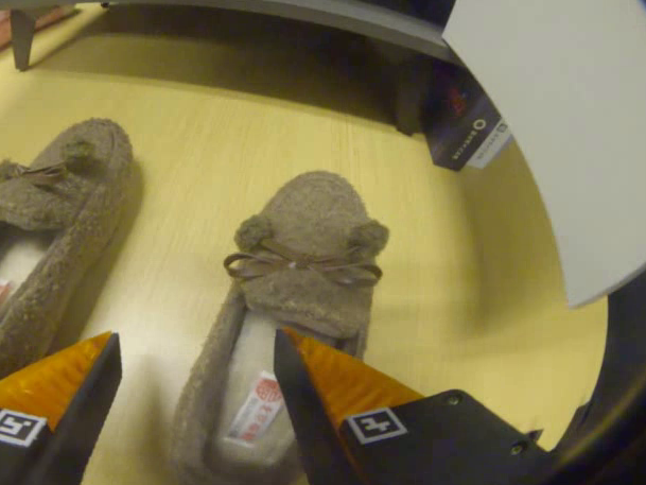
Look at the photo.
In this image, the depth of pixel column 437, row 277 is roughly 24.9cm.
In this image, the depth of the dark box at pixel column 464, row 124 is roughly 26.5cm.
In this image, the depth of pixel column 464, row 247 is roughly 27.1cm.
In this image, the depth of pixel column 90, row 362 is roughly 9.8cm.
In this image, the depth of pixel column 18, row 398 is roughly 6.3cm.
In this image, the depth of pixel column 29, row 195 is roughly 11.8cm.
